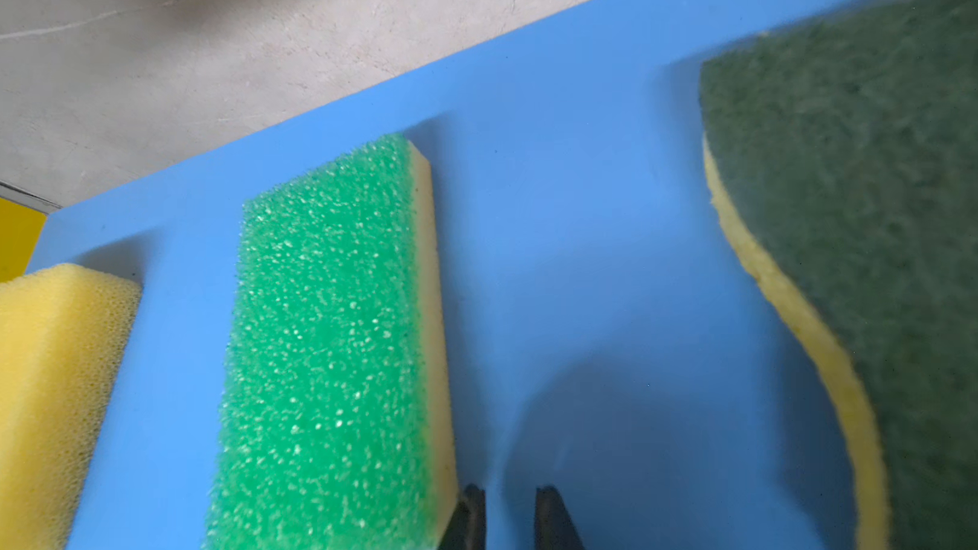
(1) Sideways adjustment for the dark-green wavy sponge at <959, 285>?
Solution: Right 8 cm.
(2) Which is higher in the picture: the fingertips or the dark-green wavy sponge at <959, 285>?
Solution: The dark-green wavy sponge at <959, 285>.
